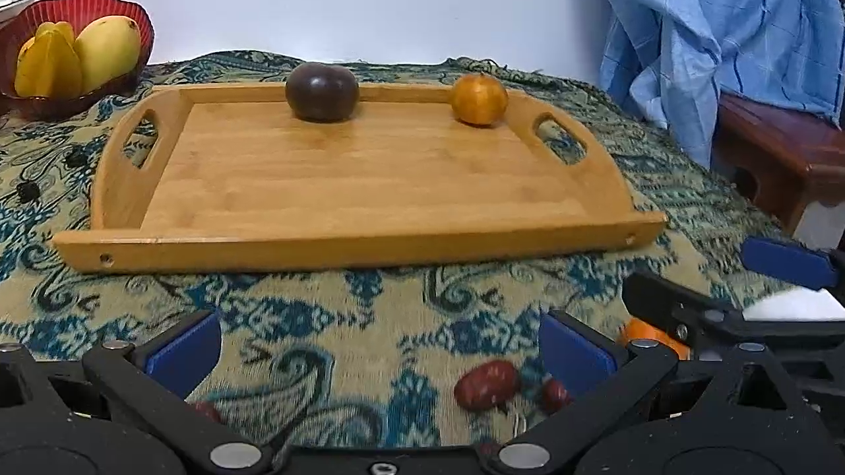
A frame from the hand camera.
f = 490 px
> Sorting the dark round fruit located at (320, 92) and the small orange located at (478, 98) by pixel x in ascending order, which comes first, the dark round fruit located at (320, 92) or the small orange located at (478, 98)?
the dark round fruit
> If the wooden tray located at (240, 185) were knocked straight sideways toward the farther of the photo's left and right edges, which edge would it head for, right or left?
right
